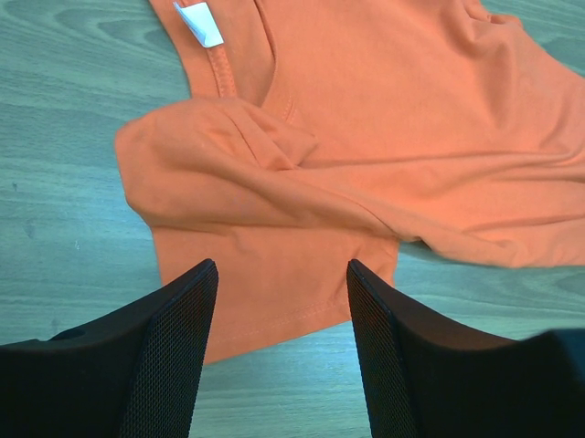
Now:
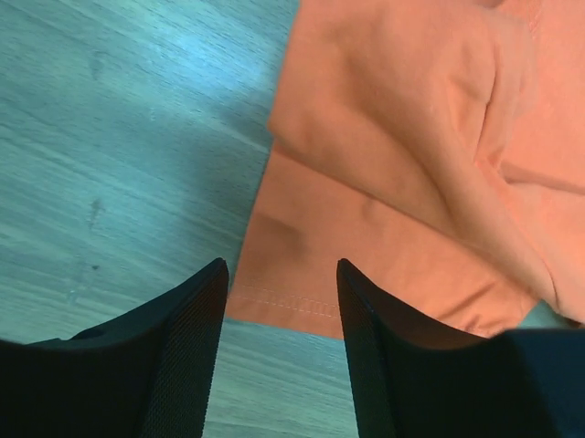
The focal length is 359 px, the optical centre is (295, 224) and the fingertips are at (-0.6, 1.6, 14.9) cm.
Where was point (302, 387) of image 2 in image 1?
[265, 406]
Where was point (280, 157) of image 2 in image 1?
[155, 230]
